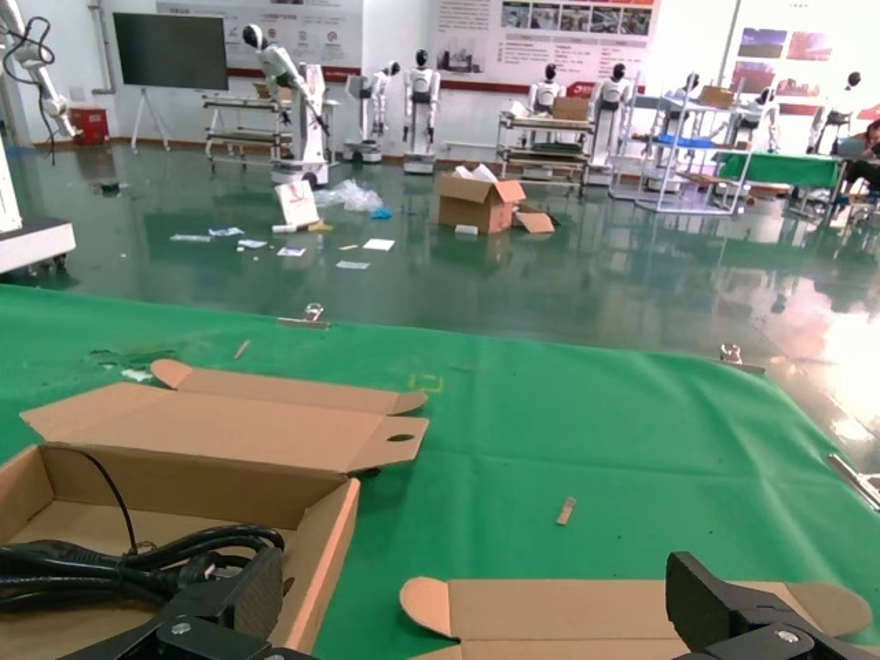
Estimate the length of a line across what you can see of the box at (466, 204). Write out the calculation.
Physical size ≈ 55.8 cm
Edges: (440, 202), (512, 208)
Size in the image = √((512 - 440)² + (208 - 202)²) = 72 px
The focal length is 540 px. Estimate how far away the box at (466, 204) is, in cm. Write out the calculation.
Distance = focal length × physical size / size in the image = 540 × 55.8 / 72 = 418.5 cm
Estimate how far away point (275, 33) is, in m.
5.399
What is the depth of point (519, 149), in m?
5.420
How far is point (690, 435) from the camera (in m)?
0.560
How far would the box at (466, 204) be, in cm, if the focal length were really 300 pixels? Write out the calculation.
Distance = focal length × physical size / size in the image = 300 × 55.8 / 72 = 232.5 cm
